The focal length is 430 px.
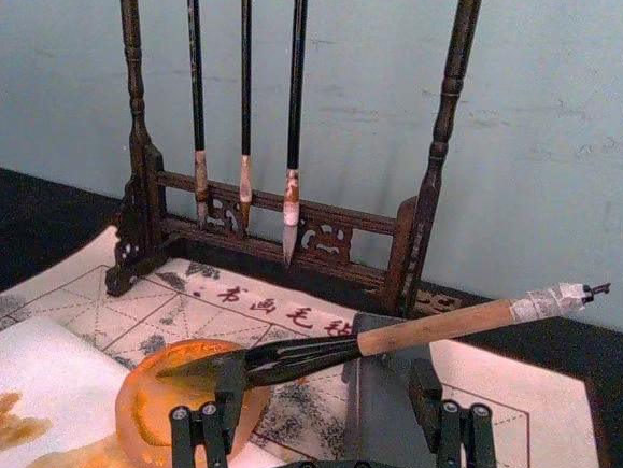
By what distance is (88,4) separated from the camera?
1.615ft

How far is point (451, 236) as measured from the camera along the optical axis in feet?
1.384

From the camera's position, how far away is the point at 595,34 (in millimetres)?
315

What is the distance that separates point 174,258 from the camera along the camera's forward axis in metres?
0.447

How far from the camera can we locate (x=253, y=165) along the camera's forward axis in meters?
0.485

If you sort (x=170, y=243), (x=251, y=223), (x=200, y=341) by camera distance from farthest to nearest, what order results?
(x=251, y=223)
(x=170, y=243)
(x=200, y=341)

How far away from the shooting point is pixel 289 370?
0.799 ft

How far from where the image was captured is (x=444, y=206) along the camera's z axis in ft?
1.355

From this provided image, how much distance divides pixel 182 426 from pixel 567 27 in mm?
370

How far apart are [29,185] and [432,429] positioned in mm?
682

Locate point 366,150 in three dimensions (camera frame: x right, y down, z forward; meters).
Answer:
(0.055, -0.083, 0.423)

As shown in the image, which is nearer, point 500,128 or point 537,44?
point 537,44

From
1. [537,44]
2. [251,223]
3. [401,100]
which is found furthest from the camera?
[251,223]

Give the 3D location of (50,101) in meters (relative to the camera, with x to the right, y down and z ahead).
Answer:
(-0.364, -0.184, 0.583)

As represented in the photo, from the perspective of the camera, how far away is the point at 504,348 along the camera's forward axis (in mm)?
351

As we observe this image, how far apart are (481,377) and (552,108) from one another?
22.3 cm

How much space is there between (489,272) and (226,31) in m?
0.361

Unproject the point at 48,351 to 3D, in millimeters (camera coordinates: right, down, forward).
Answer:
(-196, 87, 310)

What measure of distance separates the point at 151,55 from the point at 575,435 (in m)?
0.534

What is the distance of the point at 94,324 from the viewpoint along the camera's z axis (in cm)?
35.4

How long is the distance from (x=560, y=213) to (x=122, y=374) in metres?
0.380

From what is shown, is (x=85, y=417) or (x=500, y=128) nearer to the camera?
(x=85, y=417)

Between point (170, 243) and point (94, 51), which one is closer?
point (170, 243)
